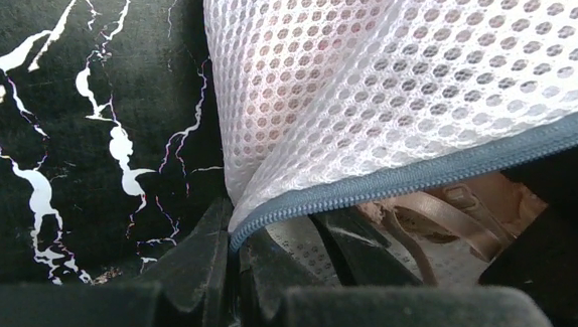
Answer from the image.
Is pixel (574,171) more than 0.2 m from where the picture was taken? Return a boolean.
False
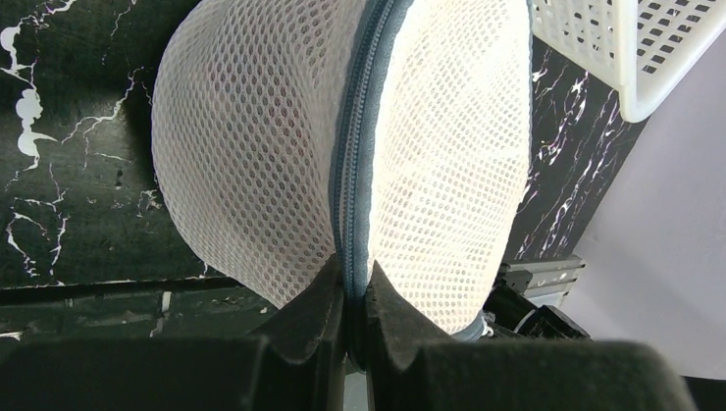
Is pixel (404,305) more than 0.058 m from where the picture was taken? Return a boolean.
True
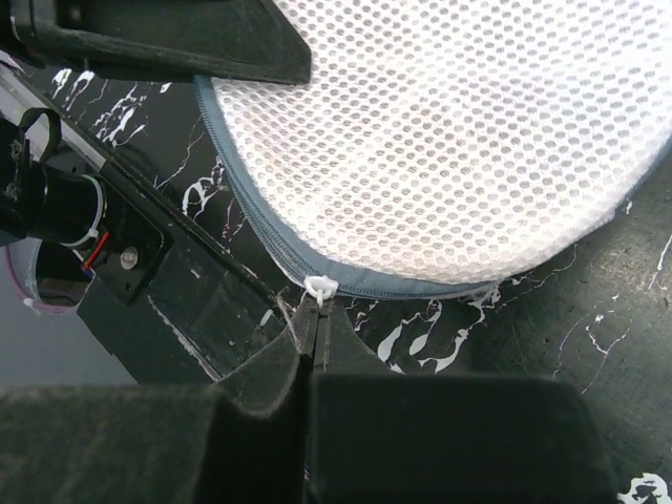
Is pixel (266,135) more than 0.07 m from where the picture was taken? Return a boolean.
True
